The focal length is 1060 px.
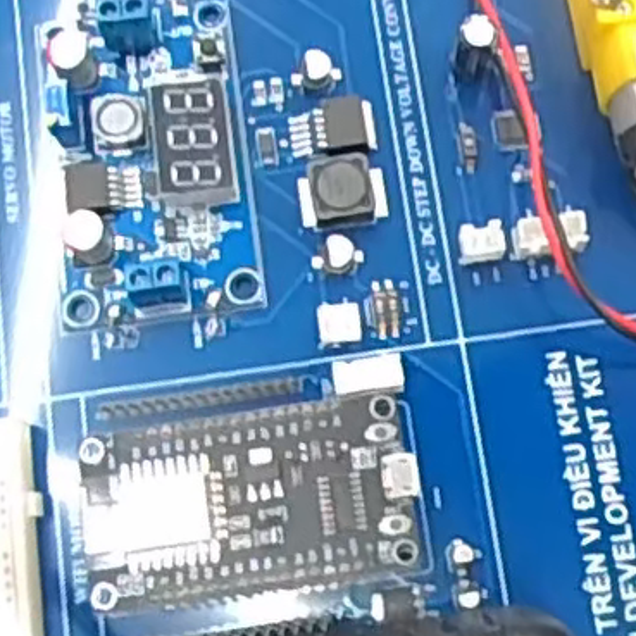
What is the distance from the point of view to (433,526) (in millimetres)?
197

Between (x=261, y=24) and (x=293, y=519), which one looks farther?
(x=261, y=24)

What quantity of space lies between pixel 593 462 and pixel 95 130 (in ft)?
0.380

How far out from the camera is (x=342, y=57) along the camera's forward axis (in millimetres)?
217

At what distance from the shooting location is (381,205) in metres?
0.212

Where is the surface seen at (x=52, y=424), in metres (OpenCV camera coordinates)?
(-0.050, 0.020, 0.204)

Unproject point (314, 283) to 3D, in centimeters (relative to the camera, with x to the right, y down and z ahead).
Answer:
(-0.1, -0.7, 20.8)

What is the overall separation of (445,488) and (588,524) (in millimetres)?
27

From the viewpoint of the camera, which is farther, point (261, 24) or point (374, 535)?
point (261, 24)

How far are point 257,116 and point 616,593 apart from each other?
0.115 m

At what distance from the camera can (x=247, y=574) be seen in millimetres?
182

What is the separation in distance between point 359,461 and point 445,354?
0.030 meters

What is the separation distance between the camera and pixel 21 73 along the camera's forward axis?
22.0 cm

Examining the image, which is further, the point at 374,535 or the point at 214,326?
the point at 214,326

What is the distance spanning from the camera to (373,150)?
0.213 meters

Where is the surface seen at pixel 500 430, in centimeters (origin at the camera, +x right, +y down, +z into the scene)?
(3.5, 2.1, 20.1)

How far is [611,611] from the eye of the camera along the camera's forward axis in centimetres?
19.2

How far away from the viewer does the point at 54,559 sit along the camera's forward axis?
0.198m

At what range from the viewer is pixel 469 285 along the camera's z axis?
0.207 metres

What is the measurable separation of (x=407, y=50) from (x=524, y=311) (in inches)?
2.33

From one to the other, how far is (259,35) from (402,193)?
4.4 centimetres
